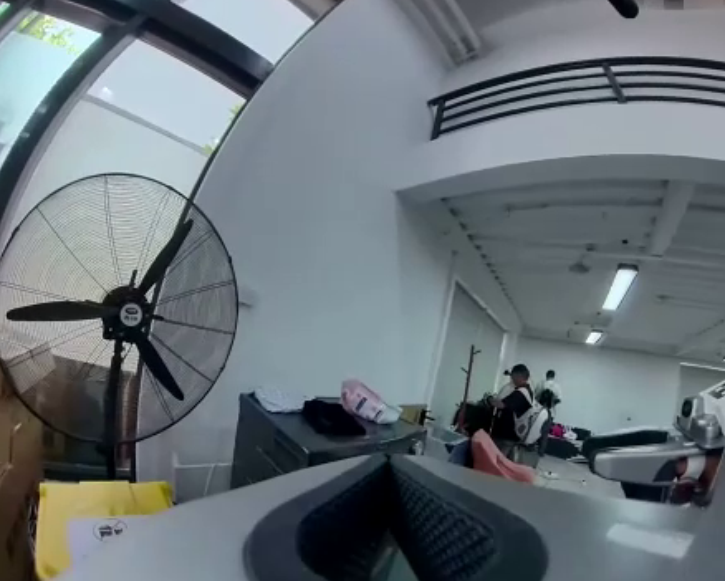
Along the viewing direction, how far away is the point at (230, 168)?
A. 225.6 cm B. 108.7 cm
B. 108.7 cm
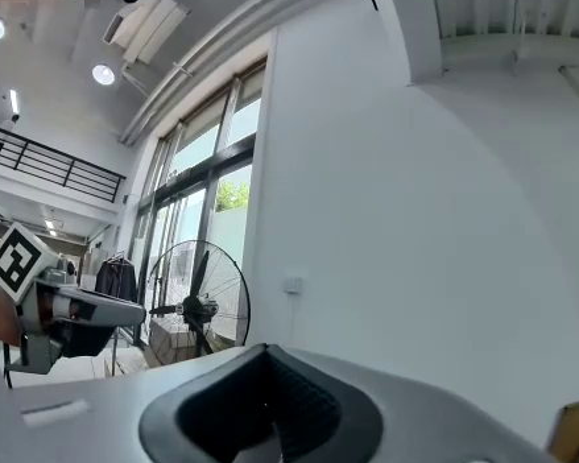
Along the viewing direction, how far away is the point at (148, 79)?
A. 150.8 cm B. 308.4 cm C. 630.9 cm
B. 308.4 cm
